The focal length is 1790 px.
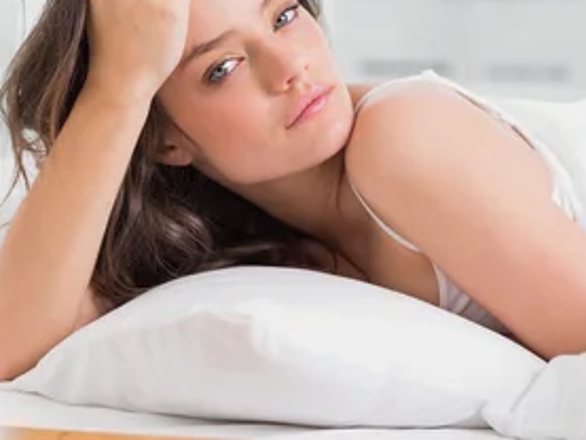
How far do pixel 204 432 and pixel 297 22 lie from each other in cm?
48

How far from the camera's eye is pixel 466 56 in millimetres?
4785

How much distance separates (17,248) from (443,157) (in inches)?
17.6

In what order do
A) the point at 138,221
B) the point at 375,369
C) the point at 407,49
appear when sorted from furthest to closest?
the point at 407,49, the point at 138,221, the point at 375,369

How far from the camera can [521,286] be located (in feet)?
5.83

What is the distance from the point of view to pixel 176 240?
6.70 feet

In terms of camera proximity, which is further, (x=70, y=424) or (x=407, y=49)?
(x=407, y=49)

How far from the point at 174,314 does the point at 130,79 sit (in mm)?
260

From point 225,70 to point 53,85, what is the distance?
0.18 metres

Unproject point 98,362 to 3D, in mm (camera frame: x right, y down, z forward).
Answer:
(-190, 139, 1737)

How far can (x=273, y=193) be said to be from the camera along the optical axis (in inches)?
80.7

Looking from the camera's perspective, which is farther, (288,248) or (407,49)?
(407,49)

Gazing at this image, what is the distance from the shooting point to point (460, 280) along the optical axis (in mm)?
1817

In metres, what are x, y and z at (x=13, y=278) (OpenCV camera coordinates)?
(-0.29, 0.06, 1.84)

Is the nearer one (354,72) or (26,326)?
(26,326)

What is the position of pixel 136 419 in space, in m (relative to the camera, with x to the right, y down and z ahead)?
(-0.15, 0.19, 1.72)

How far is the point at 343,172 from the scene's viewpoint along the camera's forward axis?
2.03 metres

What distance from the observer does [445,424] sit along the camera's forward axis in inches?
67.1

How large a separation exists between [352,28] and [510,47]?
428mm

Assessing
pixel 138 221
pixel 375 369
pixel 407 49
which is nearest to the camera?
pixel 375 369

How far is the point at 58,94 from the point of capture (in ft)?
6.16

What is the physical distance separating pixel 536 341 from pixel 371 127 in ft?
0.90

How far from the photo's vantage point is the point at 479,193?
5.85 ft
